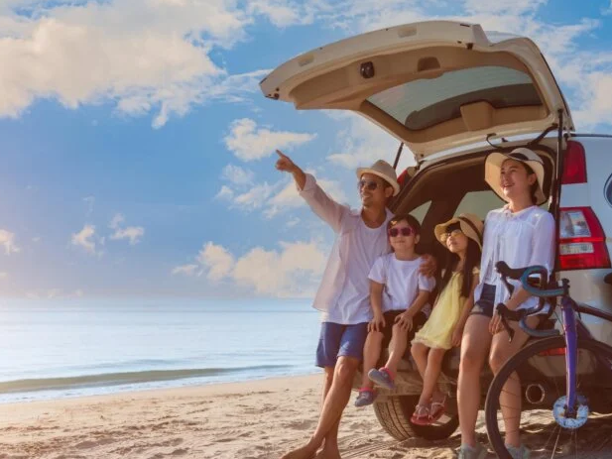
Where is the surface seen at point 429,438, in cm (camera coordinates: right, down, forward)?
(93, 156, 645)

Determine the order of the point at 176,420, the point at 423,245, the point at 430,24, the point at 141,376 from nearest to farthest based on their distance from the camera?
the point at 430,24 < the point at 423,245 < the point at 176,420 < the point at 141,376

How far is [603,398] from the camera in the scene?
4.74 metres

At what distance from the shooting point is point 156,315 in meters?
58.7

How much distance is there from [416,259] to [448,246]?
264 mm

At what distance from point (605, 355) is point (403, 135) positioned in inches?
97.1

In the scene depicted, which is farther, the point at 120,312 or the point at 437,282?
the point at 120,312

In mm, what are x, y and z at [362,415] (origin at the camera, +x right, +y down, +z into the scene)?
(541, 1786, 8305)

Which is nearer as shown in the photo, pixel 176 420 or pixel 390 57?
pixel 390 57

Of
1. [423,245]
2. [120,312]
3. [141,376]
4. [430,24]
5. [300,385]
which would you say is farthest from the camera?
[120,312]

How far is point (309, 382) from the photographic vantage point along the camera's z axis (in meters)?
13.3

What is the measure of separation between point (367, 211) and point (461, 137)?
2.95ft

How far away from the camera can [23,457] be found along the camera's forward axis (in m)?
6.55

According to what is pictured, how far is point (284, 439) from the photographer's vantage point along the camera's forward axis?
7019mm

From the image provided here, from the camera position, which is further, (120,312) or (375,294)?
(120,312)

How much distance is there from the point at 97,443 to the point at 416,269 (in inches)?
130

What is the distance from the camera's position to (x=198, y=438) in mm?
7213

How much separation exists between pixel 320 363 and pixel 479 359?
1.31 metres

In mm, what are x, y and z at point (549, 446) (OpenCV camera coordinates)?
(1642, 1468, 5819)

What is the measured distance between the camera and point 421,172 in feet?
20.1

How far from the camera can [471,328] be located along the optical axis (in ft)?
15.5

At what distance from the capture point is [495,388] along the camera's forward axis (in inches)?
178

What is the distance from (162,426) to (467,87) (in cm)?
436
